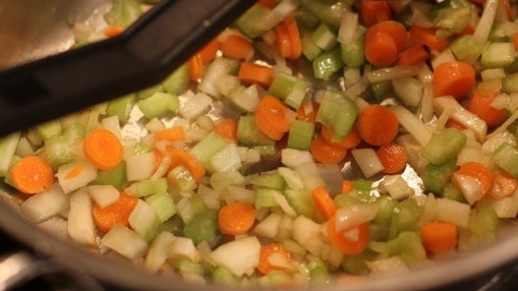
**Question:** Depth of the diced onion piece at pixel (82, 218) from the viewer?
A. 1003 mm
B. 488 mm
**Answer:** B.

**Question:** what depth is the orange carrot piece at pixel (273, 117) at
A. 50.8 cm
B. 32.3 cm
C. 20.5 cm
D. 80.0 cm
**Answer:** A.

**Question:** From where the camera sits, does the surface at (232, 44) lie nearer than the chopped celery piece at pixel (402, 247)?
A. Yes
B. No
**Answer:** B.

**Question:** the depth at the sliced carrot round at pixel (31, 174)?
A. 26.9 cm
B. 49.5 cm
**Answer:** B.

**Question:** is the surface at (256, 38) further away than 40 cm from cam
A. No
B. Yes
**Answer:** B.

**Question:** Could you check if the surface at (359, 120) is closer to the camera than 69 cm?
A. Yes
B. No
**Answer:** A.

